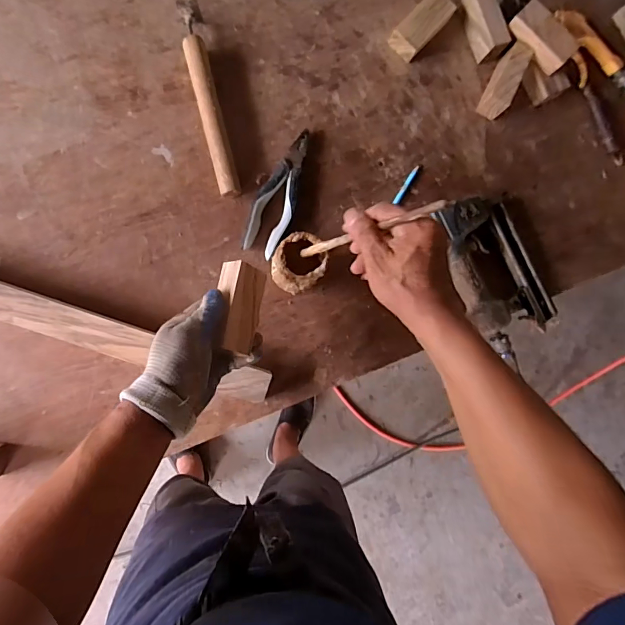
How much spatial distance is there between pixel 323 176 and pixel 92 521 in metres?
0.53

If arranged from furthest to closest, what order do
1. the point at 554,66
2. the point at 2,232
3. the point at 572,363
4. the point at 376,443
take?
the point at 572,363 → the point at 376,443 → the point at 554,66 → the point at 2,232

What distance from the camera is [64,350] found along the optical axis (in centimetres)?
55.6

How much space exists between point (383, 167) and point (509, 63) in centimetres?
24.8

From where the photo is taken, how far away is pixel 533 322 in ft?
2.15

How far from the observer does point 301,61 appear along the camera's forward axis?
649 millimetres

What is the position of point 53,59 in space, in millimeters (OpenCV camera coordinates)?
(-378, -369, 579)

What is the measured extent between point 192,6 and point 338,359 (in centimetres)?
55.0

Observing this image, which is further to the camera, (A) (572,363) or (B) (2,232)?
(A) (572,363)

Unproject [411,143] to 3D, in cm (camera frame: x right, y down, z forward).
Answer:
(15.4, -26.7, 67.4)

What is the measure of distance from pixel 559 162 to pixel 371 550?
1.32 m

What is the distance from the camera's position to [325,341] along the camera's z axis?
0.62m

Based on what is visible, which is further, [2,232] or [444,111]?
[444,111]

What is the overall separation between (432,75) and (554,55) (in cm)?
18.1

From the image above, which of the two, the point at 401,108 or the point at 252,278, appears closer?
the point at 252,278

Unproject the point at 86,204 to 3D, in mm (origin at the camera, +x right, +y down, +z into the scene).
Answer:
(-327, -156, 578)

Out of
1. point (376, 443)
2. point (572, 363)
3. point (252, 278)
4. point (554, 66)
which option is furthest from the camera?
point (572, 363)

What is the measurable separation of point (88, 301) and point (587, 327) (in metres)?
1.88

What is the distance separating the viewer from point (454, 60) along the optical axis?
702 mm

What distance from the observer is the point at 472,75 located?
701 millimetres

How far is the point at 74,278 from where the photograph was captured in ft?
1.87

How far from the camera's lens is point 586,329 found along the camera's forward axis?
1790mm

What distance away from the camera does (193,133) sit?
61.1 cm
